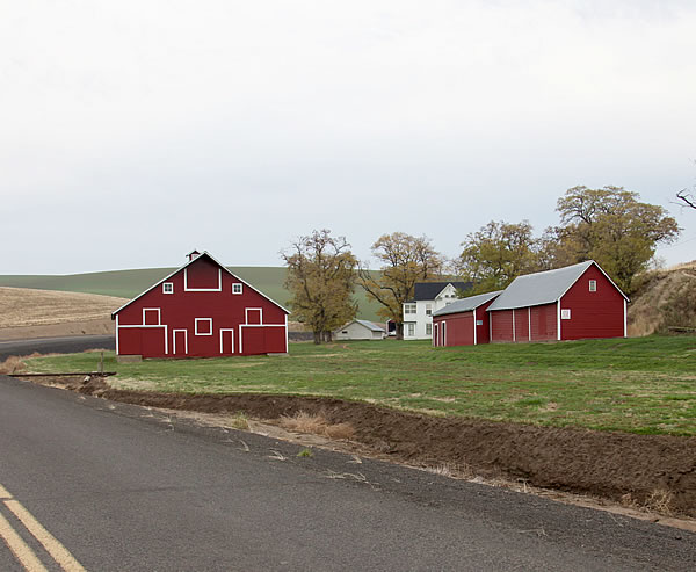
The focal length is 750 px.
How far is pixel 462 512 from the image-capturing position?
7828mm

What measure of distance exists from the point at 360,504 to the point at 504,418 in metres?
7.21

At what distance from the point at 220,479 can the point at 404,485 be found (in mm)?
2365

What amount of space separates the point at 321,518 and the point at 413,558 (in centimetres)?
160

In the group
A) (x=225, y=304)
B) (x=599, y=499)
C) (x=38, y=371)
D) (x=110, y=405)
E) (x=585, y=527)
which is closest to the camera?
(x=585, y=527)

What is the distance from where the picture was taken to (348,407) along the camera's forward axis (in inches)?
720

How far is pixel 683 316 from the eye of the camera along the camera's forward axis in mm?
42156

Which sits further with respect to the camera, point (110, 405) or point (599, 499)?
point (110, 405)

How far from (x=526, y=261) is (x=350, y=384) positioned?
59.3 meters

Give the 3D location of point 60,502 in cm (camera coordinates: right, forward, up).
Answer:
(-315, 817, -238)

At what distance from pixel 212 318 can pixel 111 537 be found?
4949 centimetres

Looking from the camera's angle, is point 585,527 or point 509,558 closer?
point 509,558

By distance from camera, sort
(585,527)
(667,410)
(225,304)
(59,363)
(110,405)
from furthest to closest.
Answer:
1. (225,304)
2. (59,363)
3. (110,405)
4. (667,410)
5. (585,527)

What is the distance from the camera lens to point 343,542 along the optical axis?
6.62m

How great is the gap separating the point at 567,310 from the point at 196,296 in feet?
86.6

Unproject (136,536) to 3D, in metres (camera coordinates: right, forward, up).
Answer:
(-1.93, 6.79, -2.28)

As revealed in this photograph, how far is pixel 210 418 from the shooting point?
18750 millimetres

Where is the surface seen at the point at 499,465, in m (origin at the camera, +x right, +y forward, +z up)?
(2.48, 12.23, -2.95)

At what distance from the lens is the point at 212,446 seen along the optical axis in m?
12.8

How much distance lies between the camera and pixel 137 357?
173 ft

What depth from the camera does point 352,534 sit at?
22.6 ft

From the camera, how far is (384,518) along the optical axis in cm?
757

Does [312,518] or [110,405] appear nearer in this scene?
[312,518]
